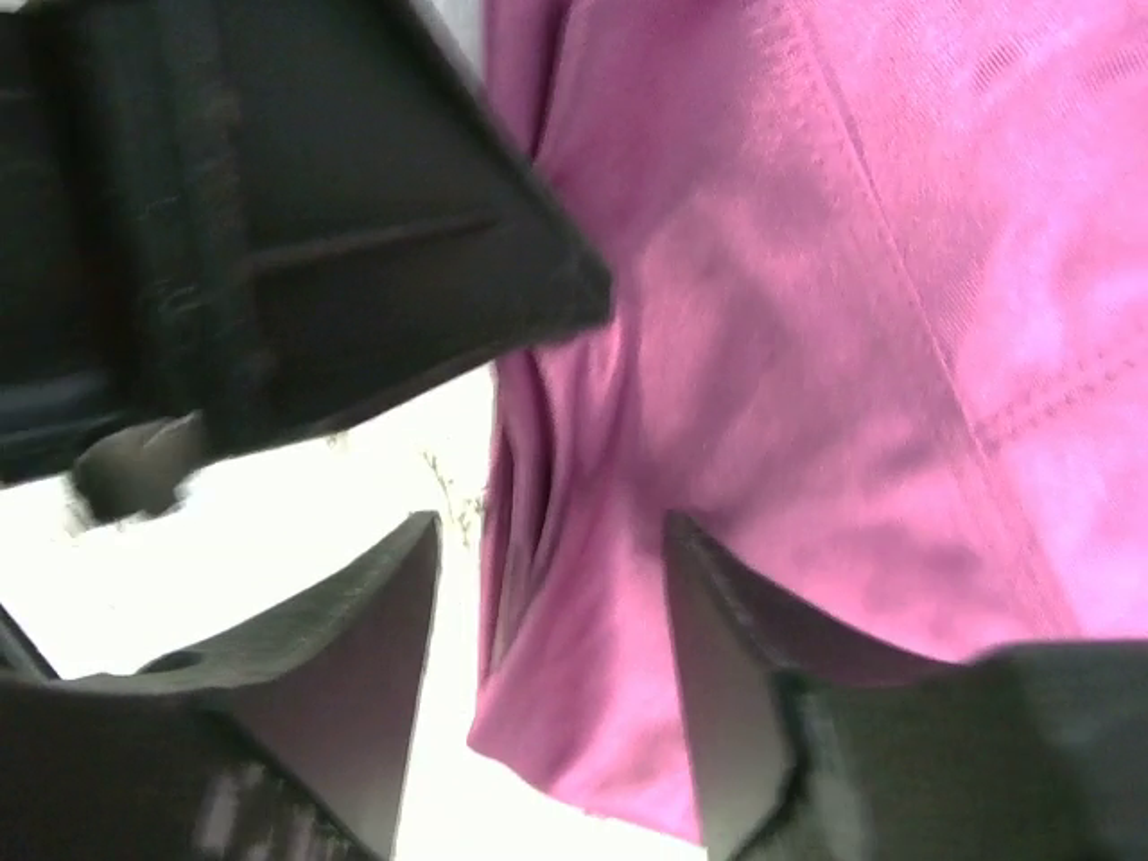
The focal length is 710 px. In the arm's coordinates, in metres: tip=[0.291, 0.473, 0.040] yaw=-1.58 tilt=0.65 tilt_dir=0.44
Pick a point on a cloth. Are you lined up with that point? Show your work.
Cloth: pixel (863, 210)
Where the gripper would land if it went straight down: (579, 495)
Offset right in the image ~ 0.056 m
Offset up in the image ~ 0.064 m
Image right, in the arm's axes = (cos(yaw), sin(yaw)) = (cos(-1.58), sin(-1.58)) = (-0.009, -1.000)
Image up, in the arm's axes = (-sin(yaw), cos(yaw)) = (1.000, -0.009)
Move = offset right * image right + offset up * image up = 0.056 * (-0.009, -1.000) + 0.064 * (1.000, -0.009) = (0.063, -0.057) m
New position = tip + move = (0.291, 0.473) + (0.063, -0.057) = (0.354, 0.416) m
Distance to move = sqrt(0.063**2 + (-0.057)**2) = 0.085 m
Lined up (within 0.02 m)? 0.085 >= 0.02, so no
